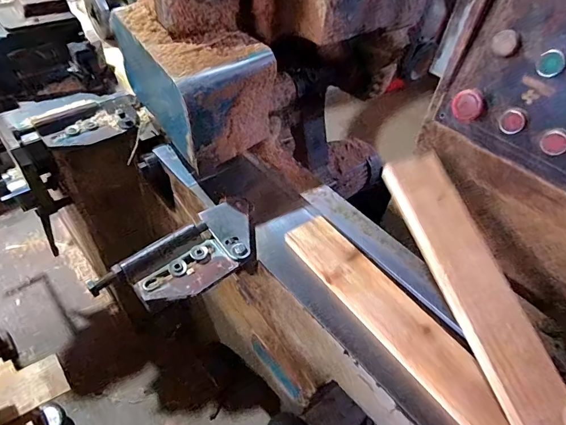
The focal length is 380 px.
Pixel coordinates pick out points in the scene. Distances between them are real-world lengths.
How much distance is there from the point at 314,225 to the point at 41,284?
1384mm

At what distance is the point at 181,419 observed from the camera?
1219 millimetres

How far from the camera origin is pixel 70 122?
802 millimetres

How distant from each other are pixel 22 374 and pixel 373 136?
2.428 m

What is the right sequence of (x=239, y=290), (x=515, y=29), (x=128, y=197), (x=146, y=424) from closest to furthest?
(x=515, y=29) < (x=239, y=290) < (x=128, y=197) < (x=146, y=424)

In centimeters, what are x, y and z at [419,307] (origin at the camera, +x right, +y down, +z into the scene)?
(20.5, 14.3, 56.0)

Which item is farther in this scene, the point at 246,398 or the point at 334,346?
the point at 246,398

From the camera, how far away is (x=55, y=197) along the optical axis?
2.748ft

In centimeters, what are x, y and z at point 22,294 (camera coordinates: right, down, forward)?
(-104.4, 33.0, 146.7)

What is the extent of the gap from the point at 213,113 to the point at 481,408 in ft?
1.851

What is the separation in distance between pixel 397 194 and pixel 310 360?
12.54 inches

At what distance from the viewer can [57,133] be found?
779mm

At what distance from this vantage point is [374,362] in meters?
0.511

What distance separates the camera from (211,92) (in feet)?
1.949

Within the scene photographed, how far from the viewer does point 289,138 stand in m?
0.999

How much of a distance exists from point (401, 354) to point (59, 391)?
2.233 ft

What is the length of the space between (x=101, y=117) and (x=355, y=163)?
0.809 meters

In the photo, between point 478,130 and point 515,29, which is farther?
point 478,130

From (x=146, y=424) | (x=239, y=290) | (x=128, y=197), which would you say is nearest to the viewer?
(x=239, y=290)

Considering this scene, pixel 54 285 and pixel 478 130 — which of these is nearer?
pixel 478 130

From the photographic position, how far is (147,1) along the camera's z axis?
672mm

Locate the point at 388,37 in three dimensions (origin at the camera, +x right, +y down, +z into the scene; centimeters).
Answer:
(24.3, -40.3, 91.4)

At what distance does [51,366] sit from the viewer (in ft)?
2.496
